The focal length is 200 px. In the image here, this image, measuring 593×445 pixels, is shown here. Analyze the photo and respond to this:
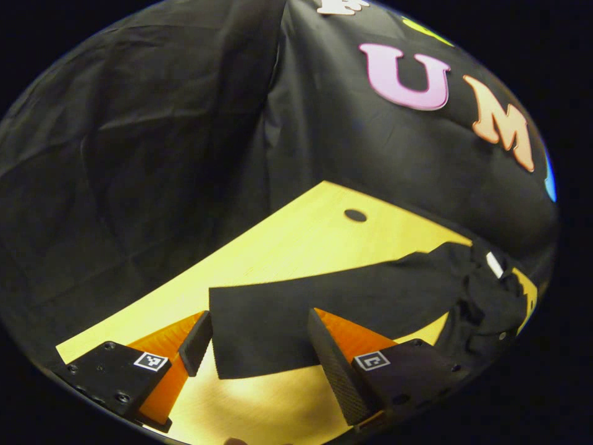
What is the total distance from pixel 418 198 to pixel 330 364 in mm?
658

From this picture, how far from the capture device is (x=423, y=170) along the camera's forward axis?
513 mm

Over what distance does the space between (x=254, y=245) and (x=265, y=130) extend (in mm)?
558

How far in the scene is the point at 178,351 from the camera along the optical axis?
6.4 centimetres

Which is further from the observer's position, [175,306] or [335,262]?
[335,262]

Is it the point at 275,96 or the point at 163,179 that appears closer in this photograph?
the point at 163,179

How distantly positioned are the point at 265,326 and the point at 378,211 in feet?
1.212

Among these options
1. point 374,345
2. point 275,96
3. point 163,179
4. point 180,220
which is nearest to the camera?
point 374,345

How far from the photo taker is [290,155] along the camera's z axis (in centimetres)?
70.8

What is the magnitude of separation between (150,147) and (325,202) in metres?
0.407

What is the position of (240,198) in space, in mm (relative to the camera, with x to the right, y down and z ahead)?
(-190, -96, 648)

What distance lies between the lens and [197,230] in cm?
50.6

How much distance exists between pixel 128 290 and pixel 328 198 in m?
0.560

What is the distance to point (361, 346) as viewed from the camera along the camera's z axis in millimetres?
83

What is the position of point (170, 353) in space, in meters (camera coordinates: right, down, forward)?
(-0.058, 0.075, 0.060)

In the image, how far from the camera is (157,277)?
15.88 inches

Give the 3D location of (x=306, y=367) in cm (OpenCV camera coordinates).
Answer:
(1.6, 14.6, 13.0)

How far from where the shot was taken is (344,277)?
0.242 m

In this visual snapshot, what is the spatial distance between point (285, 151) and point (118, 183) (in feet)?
1.905

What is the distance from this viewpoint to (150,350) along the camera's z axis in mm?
56

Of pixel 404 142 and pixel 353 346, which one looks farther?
pixel 404 142

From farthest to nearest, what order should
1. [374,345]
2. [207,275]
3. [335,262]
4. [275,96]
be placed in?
[275,96], [335,262], [207,275], [374,345]

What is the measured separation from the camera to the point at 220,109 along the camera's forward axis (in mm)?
415
